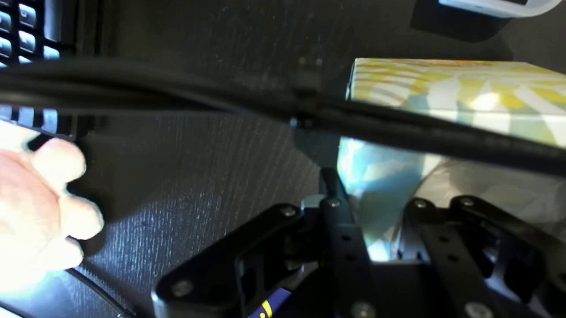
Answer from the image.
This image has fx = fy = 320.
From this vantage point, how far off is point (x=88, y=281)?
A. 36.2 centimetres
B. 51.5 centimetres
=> A
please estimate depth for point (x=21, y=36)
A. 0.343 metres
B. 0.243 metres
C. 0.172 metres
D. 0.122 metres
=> B
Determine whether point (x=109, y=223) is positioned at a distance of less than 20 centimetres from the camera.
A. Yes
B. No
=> B
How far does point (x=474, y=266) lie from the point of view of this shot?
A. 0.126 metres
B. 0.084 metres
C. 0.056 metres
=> B
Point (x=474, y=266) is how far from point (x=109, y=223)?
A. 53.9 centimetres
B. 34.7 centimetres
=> B
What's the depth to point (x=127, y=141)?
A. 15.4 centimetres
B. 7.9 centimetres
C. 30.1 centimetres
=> C
